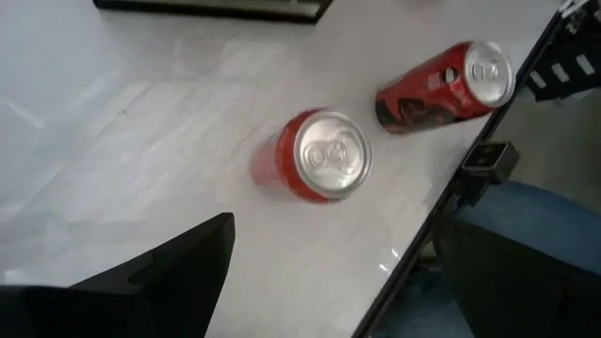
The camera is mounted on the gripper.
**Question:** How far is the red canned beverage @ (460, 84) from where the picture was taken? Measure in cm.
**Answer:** 23.1

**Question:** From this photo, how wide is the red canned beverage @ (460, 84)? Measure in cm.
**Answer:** 5.8

